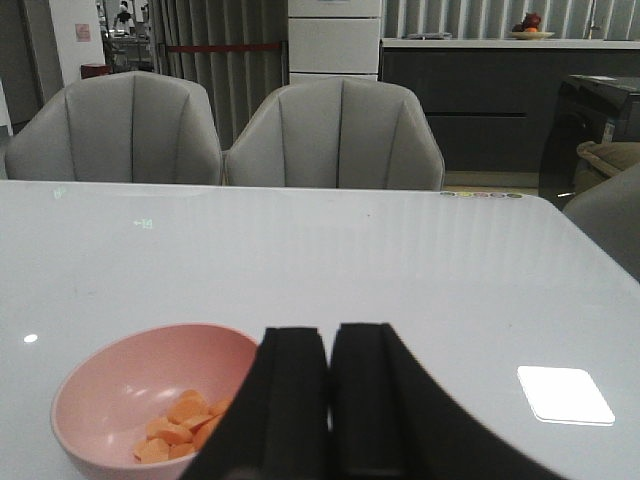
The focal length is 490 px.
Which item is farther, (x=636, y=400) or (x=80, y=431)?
(x=636, y=400)

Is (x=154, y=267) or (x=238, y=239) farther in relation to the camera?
(x=238, y=239)

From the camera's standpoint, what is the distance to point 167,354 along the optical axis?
1.236ft

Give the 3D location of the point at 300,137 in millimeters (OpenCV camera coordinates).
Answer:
(-39, -214, 1155)

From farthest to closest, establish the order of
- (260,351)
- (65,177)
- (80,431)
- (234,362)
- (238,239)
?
(65,177) > (238,239) > (234,362) > (80,431) > (260,351)

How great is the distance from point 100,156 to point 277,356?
122.1cm

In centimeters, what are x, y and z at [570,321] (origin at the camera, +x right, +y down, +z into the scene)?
(25.4, 9.3, 49.7)

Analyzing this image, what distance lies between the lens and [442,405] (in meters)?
0.077

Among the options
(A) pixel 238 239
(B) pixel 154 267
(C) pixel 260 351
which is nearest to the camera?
(C) pixel 260 351

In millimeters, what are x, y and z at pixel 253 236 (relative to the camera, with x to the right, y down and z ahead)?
(-89, 11, 689)

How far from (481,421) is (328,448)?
338mm

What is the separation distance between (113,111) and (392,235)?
2.705ft

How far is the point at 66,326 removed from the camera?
48.3cm

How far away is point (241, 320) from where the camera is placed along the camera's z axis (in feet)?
1.621

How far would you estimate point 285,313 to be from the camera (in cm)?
50.6

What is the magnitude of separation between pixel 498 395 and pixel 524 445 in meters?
0.050

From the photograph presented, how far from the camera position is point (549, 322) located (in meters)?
0.495

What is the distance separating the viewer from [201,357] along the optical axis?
382 mm

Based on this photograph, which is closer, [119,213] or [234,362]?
[234,362]

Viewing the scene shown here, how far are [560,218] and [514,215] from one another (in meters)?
0.066

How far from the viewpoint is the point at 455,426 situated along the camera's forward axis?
71 millimetres

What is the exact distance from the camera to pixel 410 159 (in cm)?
106.3

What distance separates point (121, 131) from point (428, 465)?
1261 mm
